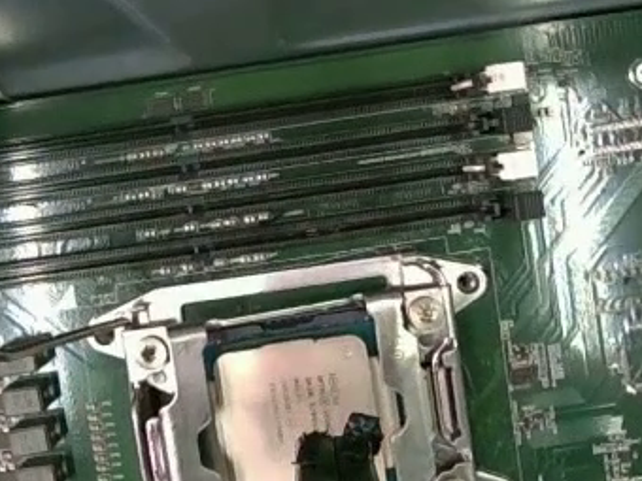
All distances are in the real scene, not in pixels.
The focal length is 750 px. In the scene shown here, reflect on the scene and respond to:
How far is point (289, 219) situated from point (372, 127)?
0.03 metres

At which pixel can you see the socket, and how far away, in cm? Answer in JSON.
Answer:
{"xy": [163, 415], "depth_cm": 18.3}

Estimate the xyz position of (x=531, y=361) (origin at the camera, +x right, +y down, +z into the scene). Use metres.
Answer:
(0.054, 0.031, 0.199)

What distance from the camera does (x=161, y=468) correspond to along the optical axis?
18.5 centimetres

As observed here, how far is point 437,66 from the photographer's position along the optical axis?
0.615 ft

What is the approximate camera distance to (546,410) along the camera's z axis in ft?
0.66

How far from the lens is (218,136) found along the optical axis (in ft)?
0.62

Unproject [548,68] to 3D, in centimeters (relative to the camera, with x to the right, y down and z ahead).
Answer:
(5.8, -4.4, 19.1)

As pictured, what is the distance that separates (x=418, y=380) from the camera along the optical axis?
0.631 feet

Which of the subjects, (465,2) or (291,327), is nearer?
(465,2)

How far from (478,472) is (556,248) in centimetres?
6.2

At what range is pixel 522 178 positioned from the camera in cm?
17.8

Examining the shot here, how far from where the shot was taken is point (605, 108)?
19.3 centimetres

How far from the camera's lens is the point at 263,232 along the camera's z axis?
19.2cm

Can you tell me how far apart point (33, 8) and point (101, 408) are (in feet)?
0.39

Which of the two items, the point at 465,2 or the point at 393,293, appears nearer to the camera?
the point at 465,2

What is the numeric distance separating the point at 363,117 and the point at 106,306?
0.269 feet

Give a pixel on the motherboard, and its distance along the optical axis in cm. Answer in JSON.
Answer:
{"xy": [593, 280], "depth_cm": 19.7}
